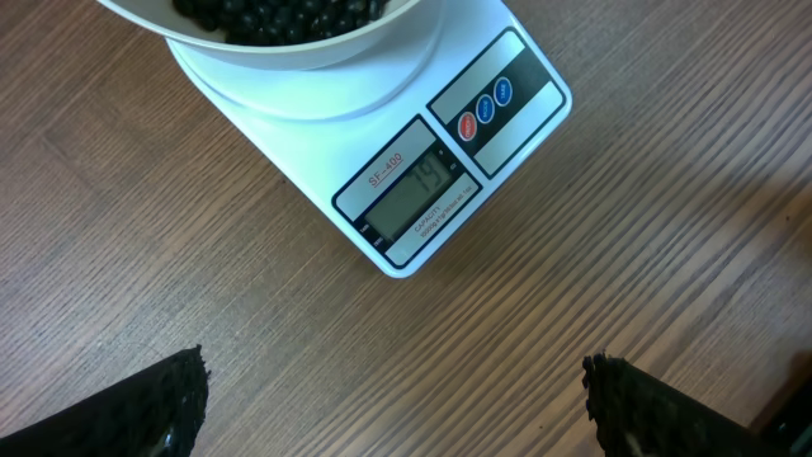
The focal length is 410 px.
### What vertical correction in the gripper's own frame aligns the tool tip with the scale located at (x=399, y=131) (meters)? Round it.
0.02 meters up

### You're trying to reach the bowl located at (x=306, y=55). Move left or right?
left

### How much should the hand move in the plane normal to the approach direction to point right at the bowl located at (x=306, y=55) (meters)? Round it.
0.03 meters left and 0.06 meters up

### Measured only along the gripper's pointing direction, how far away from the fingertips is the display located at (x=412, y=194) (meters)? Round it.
0.14 meters

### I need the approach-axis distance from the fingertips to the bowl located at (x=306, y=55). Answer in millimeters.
81 millimeters

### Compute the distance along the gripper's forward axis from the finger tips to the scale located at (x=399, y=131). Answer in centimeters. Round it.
15 centimeters

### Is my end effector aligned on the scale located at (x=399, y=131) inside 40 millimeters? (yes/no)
yes

